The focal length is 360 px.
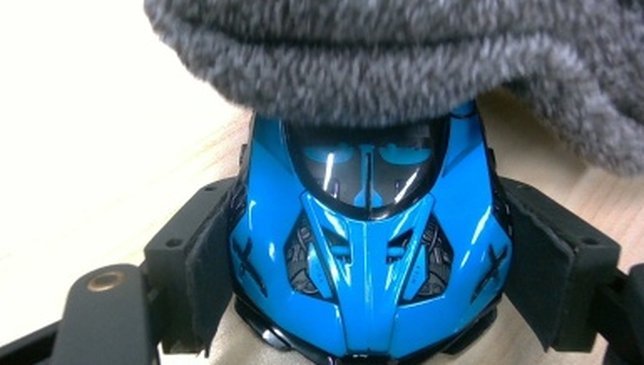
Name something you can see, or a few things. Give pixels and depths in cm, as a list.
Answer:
- blue toy car [367,253]: 7.5 cm

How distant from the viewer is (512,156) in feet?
0.398

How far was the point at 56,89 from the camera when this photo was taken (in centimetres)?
14.3

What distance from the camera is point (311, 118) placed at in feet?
0.263

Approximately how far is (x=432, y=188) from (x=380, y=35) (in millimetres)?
34

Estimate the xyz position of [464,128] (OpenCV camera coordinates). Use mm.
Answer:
(34, -13, 85)

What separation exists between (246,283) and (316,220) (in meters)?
0.020

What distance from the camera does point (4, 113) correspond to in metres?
0.137

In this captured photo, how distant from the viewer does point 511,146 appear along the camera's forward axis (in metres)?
0.123

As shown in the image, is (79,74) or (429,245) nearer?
(429,245)

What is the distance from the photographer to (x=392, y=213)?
7.8 cm

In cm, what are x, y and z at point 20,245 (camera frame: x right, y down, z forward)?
(-9.2, 1.9, 11.1)

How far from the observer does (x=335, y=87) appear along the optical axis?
0.248 feet

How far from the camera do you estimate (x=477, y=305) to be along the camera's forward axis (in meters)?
0.073

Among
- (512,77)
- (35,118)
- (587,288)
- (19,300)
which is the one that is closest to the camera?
(587,288)

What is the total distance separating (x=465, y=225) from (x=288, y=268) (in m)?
0.038

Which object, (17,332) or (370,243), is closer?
(370,243)
